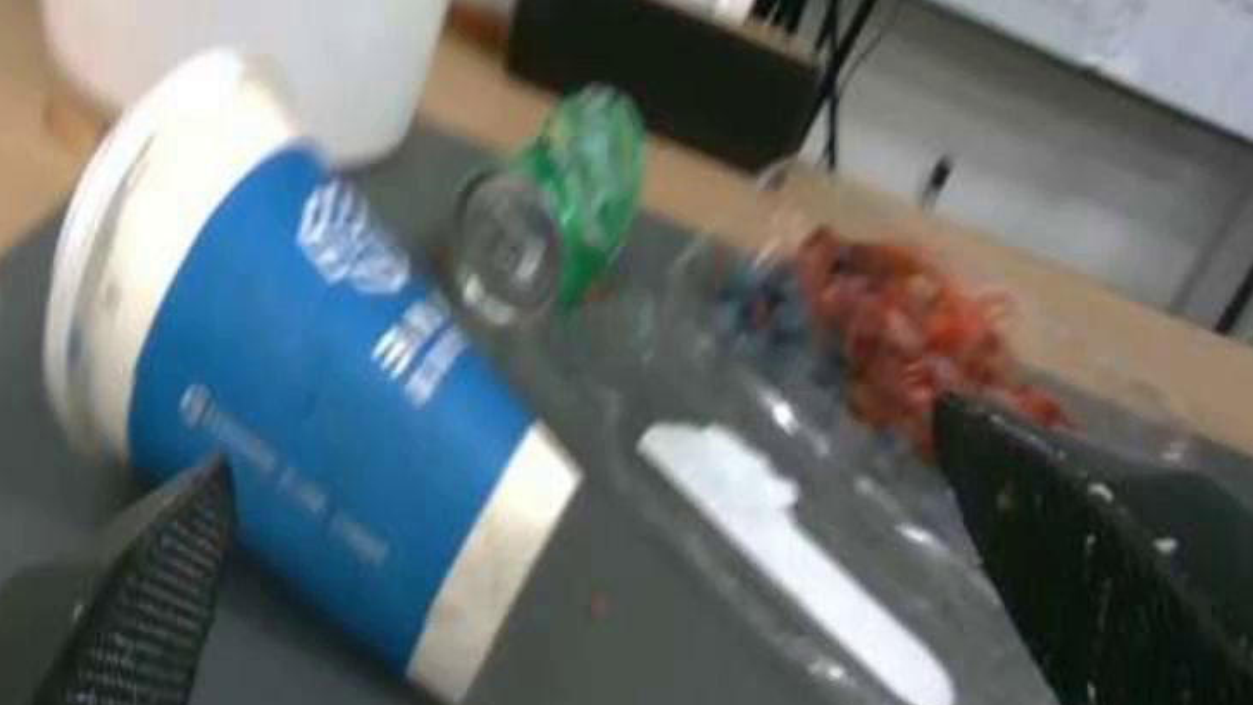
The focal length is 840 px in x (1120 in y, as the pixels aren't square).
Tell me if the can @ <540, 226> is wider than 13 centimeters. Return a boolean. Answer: false
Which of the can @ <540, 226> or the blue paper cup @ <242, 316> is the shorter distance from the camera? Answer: the blue paper cup
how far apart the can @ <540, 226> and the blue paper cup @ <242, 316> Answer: 16.9 centimeters
